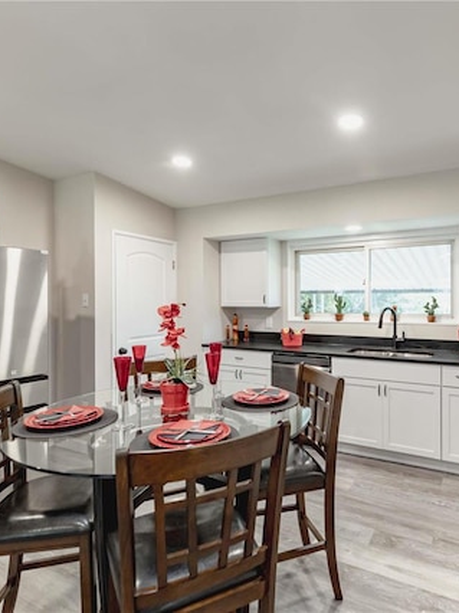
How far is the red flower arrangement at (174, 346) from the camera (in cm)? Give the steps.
Edge pixels: (172, 302), (185, 385)
Actual span ≈ 40.0 cm
Apparent span = √((185 - 172)² + (385 - 302)²) = 84 px
Focal length ≈ 390 px
Depth = focal length · actual span / apparent span = 390 · 40.0 / 84 = 185.7 cm
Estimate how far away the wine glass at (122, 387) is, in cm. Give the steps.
Edge pixels: (122, 348), (122, 426)
Actual span ≈ 35.7 cm
Apparent span = 426 - 348 = 78 px
Depth = focal length · actual span / apparent span = 390 · 35.7 / 78 = 178.5 cm
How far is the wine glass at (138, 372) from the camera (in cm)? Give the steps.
Edge pixels: (143, 344), (136, 400)
Actual span ≈ 27.6 cm
Apparent span = √((143 - 136)² + (400 - 344)²) = 56 px
Depth = focal length · actual span / apparent span = 390 · 27.6 / 56 = 192.2 cm
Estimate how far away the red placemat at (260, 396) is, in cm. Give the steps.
Edge pixels: (232, 399), (290, 394)
Actual span ≈ 30.7 cm
Apparent span = √((290 - 232)² + (399 - 394)²) = 58 px
Depth = focal length · actual span / apparent span = 390 · 30.7 / 58 = 206.4 cm
